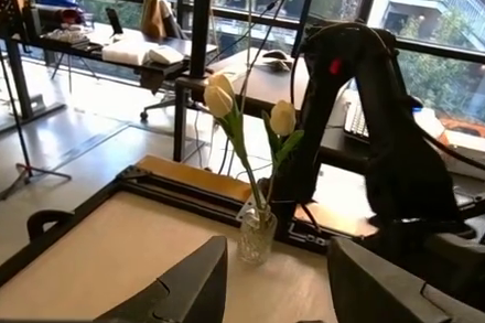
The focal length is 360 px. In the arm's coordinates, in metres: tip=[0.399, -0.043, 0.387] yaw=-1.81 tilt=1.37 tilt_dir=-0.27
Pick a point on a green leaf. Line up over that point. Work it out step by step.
Green leaf: pixel (293, 136)
Where the gripper would land: below the image
Gap right in the image ≈ 0.074 m
Gap up in the image ≈ 0.340 m
Image right, in the arm's axes = (cos(yaw), sin(yaw)) = (cos(-1.81), sin(-1.81)) = (-0.237, -0.972)
Image up, in the arm's axes = (-sin(yaw), cos(yaw)) = (0.972, -0.237)
Move = gap right * image right + gap up * image up = 0.074 * (-0.237, -0.972) + 0.340 * (0.972, -0.237) = (0.313, -0.153) m
Target = tip + move = (0.399, -0.043) + (0.313, -0.153) = (0.712, -0.196) m
Length of the move = sqrt(0.313^2 + (-0.153)^2) = 0.348 m
Lined up before the move (within 0.02 m)? 0.348 >= 0.02, so no
